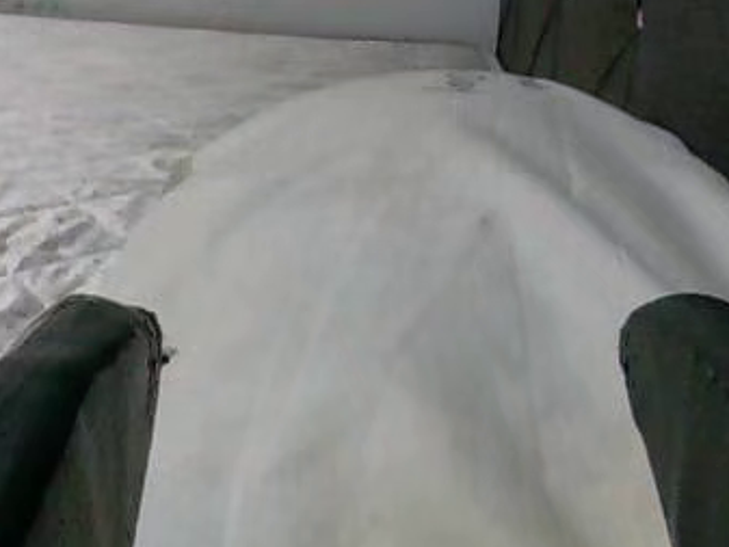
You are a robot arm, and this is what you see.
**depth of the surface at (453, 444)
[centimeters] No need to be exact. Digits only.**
22

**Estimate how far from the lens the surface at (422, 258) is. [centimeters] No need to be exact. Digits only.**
29

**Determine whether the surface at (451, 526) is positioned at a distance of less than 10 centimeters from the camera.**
Nope.

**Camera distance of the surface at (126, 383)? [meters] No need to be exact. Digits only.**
0.09

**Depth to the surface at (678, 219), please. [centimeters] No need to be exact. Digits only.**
33

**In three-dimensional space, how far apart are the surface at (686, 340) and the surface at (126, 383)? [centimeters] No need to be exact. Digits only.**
6

